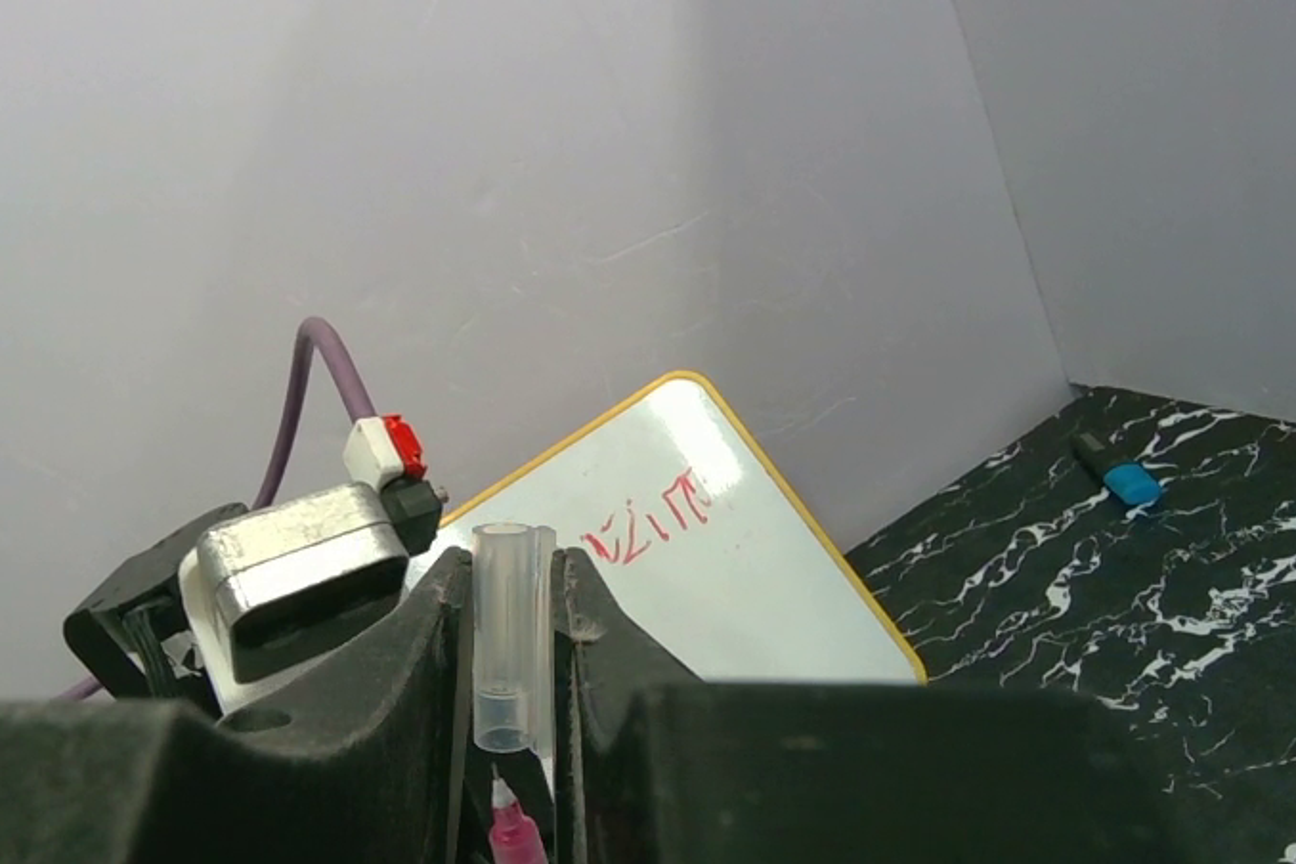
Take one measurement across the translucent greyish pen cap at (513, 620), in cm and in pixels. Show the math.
Real size ≈ 3.8 cm
Endpoints: (512, 750), (514, 524)
Size in pixels = √((514 − 512)² + (750 − 524)²) = 226 px
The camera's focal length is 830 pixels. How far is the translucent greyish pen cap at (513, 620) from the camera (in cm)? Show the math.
Depth = focal length × real size / size in pixels = 830 × 3.8 / 226 = 14.0 cm
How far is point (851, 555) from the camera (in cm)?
73.1
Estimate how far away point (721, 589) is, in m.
0.553
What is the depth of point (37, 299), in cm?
55.9
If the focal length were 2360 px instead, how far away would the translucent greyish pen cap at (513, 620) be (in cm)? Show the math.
Depth = focal length × real size / size in pixels = 2360 × 3.8 / 226 = 39.7 cm
